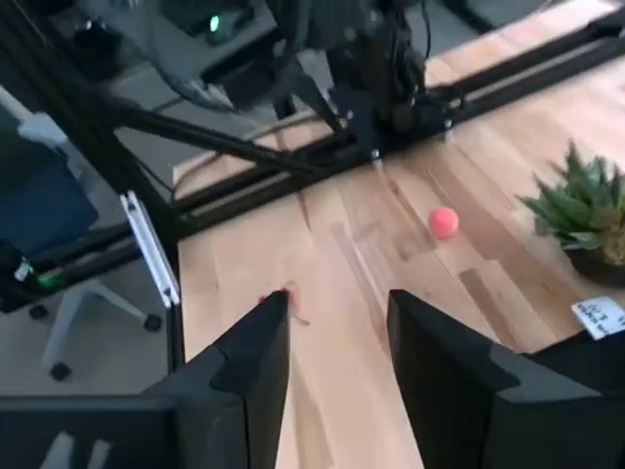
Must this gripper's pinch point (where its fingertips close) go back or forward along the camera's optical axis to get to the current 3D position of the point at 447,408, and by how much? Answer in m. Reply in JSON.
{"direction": "back", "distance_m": 0.036}

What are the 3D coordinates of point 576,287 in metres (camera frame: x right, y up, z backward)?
(0.252, -0.051, -0.407)

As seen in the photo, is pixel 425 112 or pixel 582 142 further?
pixel 425 112

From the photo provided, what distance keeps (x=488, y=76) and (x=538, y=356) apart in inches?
17.16

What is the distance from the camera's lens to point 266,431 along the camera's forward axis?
0.242ft

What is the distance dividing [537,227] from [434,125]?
204 mm

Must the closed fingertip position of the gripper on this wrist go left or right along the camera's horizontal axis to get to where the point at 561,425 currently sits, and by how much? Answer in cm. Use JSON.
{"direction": "right", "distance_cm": 1.8}

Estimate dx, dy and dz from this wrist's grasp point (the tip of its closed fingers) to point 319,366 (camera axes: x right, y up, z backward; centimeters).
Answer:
(-0.1, -11.5, -31.9)

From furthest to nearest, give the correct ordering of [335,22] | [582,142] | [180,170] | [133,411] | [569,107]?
[180,170] → [569,107] → [582,142] → [335,22] → [133,411]

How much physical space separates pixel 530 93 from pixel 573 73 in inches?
2.57

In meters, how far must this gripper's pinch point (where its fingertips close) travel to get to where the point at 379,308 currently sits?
0.35

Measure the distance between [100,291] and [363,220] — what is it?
1469 mm

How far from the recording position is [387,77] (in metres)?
0.52

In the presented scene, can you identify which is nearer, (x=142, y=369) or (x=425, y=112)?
(x=425, y=112)

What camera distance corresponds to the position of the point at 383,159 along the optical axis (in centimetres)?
59.8

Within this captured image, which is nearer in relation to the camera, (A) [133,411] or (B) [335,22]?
(A) [133,411]

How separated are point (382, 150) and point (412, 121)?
0.06 meters

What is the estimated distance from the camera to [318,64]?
35.5 centimetres

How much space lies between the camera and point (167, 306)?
1.758 ft

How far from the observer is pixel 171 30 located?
39.84 inches

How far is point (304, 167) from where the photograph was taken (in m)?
0.58

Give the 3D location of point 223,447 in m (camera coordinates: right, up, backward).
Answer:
(-0.011, -0.025, -0.050)

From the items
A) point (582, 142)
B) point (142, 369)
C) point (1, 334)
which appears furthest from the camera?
point (1, 334)

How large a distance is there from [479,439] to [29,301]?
0.71m

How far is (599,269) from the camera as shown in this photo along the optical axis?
0.37m

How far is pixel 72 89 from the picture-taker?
43.3cm

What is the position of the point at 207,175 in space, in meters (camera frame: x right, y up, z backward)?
(-0.172, 0.097, -0.687)
